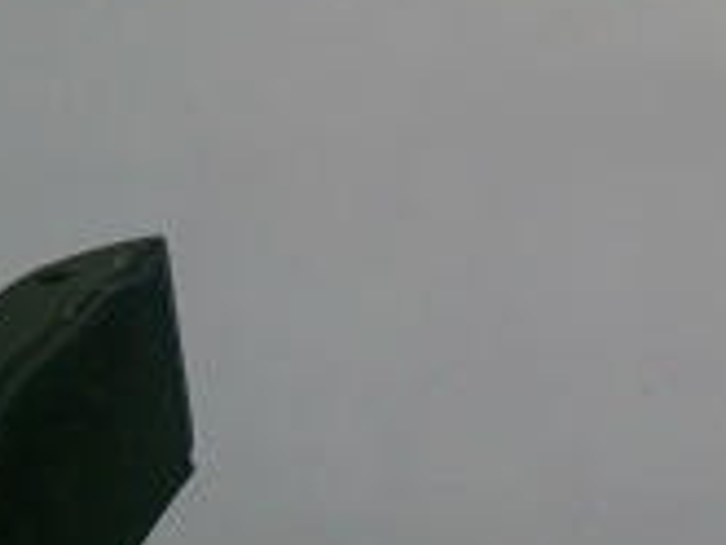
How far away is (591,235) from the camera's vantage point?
0.801 ft

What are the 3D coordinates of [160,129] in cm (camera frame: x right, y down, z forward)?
(-5.7, -4.2, 29.3)

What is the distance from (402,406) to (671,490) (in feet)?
0.183

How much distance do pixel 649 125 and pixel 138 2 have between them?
197mm

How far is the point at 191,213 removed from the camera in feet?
0.840

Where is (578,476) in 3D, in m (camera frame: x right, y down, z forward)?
(0.041, 0.039, 0.178)

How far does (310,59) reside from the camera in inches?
13.18

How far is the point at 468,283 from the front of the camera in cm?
22.9

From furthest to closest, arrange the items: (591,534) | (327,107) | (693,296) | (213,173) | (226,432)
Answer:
(327,107) → (213,173) → (693,296) → (226,432) → (591,534)

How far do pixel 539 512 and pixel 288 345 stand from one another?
0.068 m

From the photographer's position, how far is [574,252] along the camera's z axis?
0.781ft

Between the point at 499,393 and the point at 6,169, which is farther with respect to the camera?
the point at 6,169

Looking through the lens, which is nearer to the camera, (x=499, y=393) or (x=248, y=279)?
(x=499, y=393)

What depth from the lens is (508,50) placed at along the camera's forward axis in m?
0.344

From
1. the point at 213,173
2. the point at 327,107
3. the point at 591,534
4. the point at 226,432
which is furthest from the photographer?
the point at 327,107

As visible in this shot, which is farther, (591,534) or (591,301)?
(591,301)

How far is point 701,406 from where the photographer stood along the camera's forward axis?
19.1 centimetres

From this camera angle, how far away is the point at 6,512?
0.068m

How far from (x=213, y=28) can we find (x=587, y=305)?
0.641ft

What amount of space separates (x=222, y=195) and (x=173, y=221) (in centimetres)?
1.6

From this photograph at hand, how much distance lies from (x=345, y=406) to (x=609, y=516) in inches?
2.25

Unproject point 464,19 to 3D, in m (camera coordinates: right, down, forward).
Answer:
(0.040, -0.098, 0.367)

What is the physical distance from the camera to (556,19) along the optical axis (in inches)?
14.51
